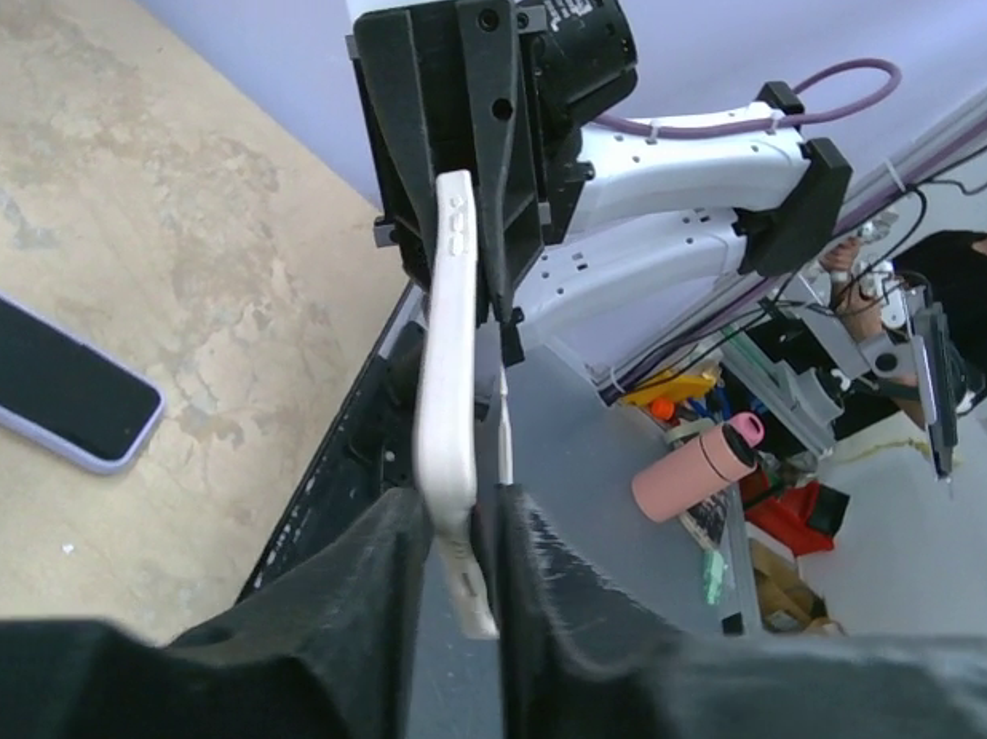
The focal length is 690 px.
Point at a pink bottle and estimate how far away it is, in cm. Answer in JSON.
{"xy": [709, 463], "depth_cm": 76.7}
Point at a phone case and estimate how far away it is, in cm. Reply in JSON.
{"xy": [104, 466], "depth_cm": 40.6}
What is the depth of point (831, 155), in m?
0.482
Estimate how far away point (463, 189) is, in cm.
23.4
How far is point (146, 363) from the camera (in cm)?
47.5
